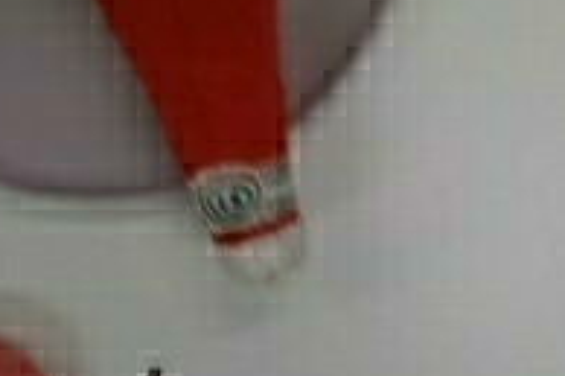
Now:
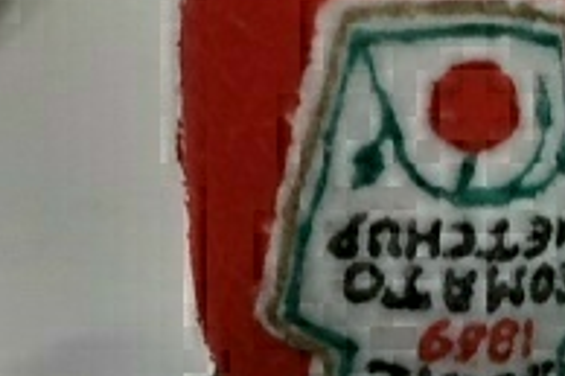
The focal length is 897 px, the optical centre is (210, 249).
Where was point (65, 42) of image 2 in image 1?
out of view
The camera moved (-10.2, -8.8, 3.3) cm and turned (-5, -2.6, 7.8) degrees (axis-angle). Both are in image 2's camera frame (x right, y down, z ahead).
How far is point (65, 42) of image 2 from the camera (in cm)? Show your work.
Same point in image 1: out of view, so can't triangulate
Depth by eye ~ 32.2 cm
